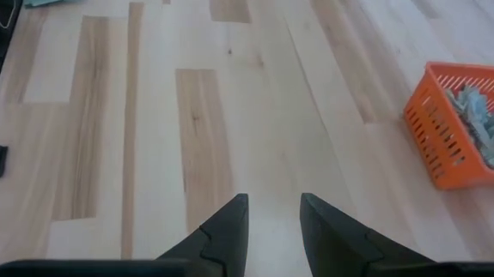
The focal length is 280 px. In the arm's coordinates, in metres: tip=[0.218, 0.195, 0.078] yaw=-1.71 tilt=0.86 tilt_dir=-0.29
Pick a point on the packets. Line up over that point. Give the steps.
Packets: at (492, 120)
Where the gripper would land: (237, 247)
Gap right in the picture ≈ 0.215 m
Gap up in the picture ≈ 0.107 m
Picture right, in the arm's axes = (cos(yaw), sin(yaw)) = (cos(-1.71), sin(-1.71)) = (-0.139, -0.990)
Picture up, in the arm's axes = (-sin(yaw), cos(yaw)) = (0.990, -0.139)
Move = gap right * picture right + gap up * picture up = 0.215 * (-0.139, -0.990) + 0.107 * (0.990, -0.139) = (0.076, -0.228) m
Goal = tip + move = (0.218, 0.195) + (0.076, -0.228) = (0.294, -0.033) m
Length of the move = sqrt(0.076^2 + (-0.228)^2) = 0.240 m
Lined up before the move (within 0.02 m)? 0.240 >= 0.02, so no
